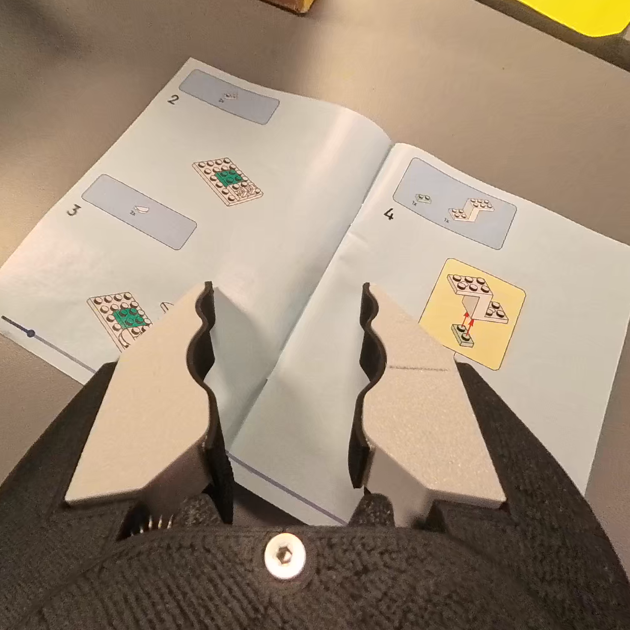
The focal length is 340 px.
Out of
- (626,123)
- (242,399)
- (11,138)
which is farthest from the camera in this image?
(626,123)

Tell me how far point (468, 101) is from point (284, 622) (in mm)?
232

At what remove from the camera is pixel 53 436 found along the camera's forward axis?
0.07m

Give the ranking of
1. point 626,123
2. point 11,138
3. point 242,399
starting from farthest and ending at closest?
point 626,123 > point 11,138 > point 242,399

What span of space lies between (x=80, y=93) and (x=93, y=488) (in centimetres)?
20.8

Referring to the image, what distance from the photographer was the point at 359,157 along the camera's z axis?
17.8 cm

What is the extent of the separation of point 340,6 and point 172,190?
0.16 meters

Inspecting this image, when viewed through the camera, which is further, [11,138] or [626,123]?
[626,123]

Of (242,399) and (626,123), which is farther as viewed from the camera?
(626,123)

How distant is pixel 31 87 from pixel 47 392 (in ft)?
0.54

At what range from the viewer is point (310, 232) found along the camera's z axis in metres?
0.16

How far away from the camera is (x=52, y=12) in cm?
19.0

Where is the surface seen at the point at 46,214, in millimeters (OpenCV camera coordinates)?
(-128, -47, 154)

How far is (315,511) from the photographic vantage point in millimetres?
128

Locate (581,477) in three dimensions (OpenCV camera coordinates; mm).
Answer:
(102, 63, 141)

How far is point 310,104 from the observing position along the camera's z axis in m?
0.18

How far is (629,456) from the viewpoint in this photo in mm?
146

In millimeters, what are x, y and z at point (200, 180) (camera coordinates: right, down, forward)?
(-57, -66, 166)

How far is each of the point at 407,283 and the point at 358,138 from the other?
0.272ft

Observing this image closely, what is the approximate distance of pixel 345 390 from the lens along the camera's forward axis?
141 millimetres

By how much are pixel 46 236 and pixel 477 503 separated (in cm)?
19.0

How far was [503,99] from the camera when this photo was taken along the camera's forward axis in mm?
197
